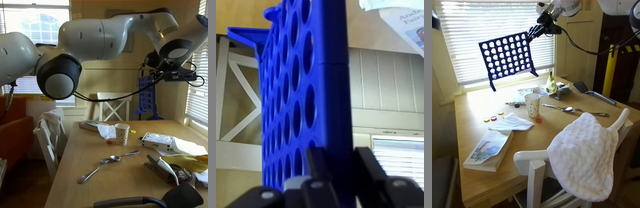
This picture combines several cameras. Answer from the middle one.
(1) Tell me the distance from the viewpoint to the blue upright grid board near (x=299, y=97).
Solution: 0.20 meters
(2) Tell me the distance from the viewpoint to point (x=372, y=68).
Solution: 1.60 meters
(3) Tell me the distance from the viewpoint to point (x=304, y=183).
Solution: 0.13 meters
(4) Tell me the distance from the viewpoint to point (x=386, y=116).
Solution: 1.57 meters
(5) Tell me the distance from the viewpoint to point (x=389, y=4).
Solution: 0.62 meters
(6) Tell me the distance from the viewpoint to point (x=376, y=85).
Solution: 1.59 meters
